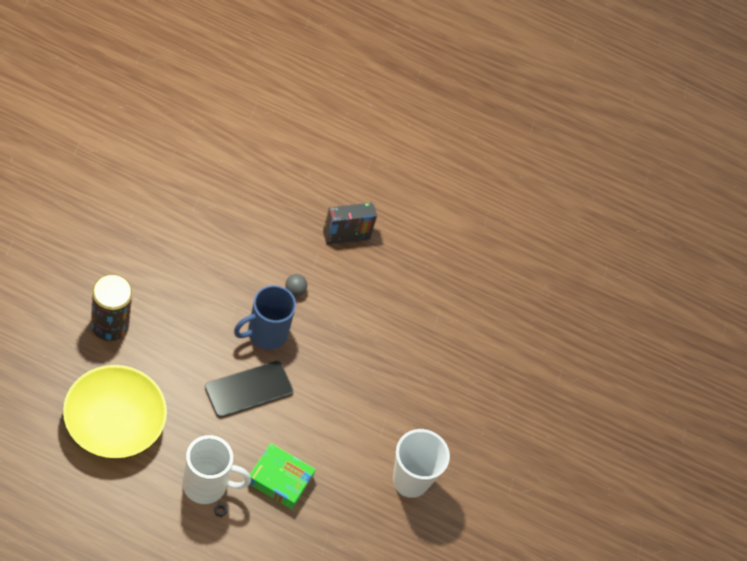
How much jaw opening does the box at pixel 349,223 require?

0.3 feet

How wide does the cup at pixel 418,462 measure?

0.4 feet

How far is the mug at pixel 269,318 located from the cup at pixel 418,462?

1.2 feet

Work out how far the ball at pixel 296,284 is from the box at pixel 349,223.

0.5 feet

